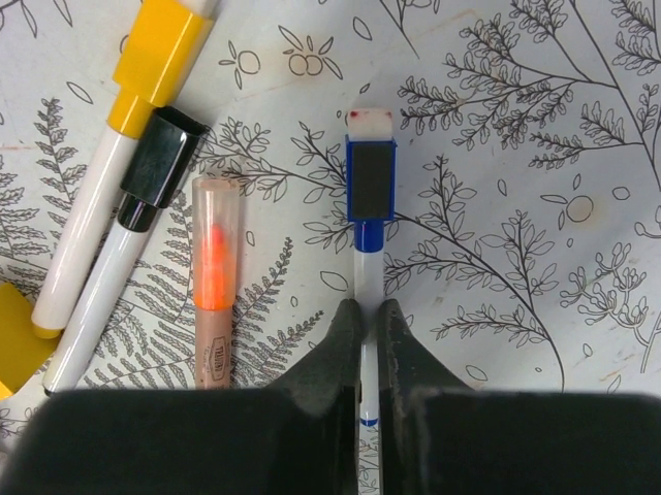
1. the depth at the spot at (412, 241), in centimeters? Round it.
14 cm
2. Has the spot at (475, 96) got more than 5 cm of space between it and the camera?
yes
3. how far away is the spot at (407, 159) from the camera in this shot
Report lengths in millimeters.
130 mm
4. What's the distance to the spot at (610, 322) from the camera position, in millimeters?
155 mm
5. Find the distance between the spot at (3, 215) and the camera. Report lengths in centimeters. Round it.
14 cm
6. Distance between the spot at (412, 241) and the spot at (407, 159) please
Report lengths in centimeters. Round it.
3 cm
